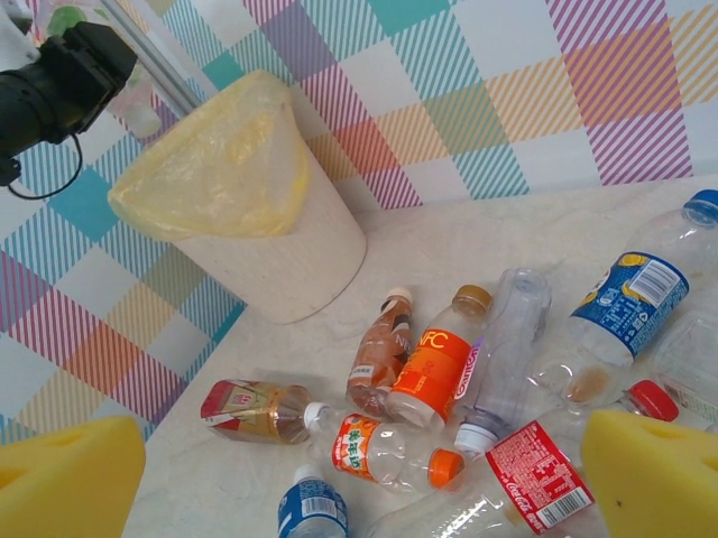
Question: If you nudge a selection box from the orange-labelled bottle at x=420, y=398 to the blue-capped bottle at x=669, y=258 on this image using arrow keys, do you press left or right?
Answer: Right

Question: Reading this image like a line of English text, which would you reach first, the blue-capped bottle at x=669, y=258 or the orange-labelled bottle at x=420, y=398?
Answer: The orange-labelled bottle

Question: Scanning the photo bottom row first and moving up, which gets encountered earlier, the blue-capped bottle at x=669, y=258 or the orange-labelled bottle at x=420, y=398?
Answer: The orange-labelled bottle

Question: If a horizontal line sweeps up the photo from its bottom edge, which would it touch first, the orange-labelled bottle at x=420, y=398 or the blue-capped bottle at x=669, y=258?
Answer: The orange-labelled bottle

